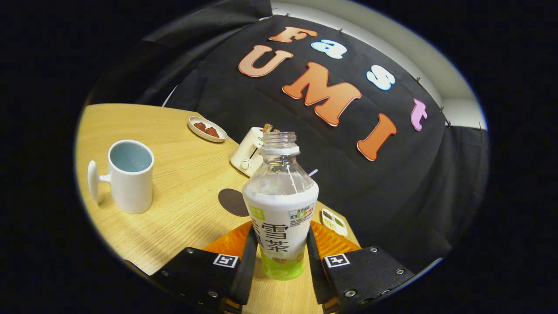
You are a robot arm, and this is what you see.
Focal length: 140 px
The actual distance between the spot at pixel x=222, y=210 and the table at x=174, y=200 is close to 3.8 in.
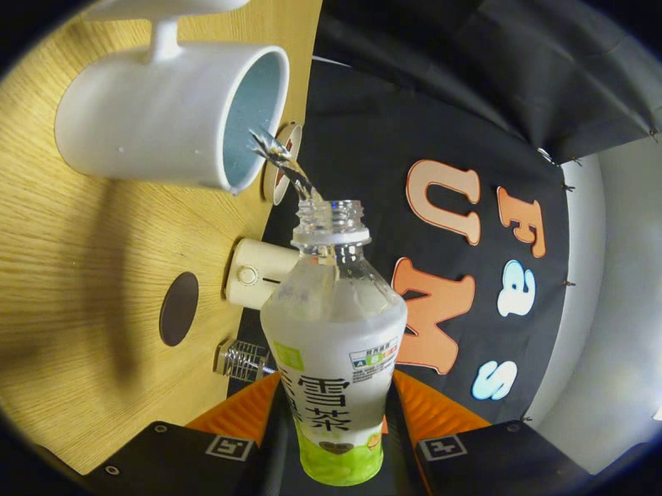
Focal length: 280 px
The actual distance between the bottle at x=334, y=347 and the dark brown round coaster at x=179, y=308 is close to 9.7 in.
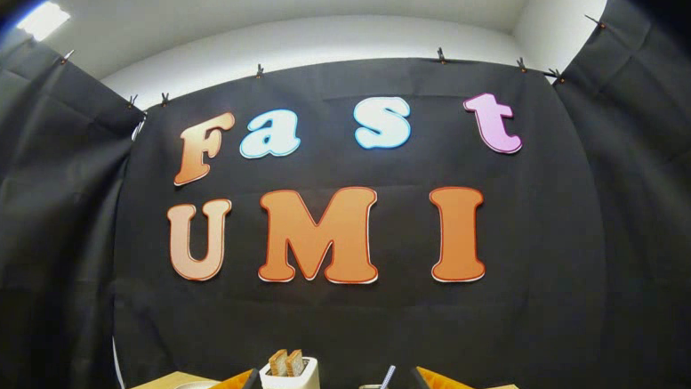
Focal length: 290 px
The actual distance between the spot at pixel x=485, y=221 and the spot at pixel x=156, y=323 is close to 45.3 in.
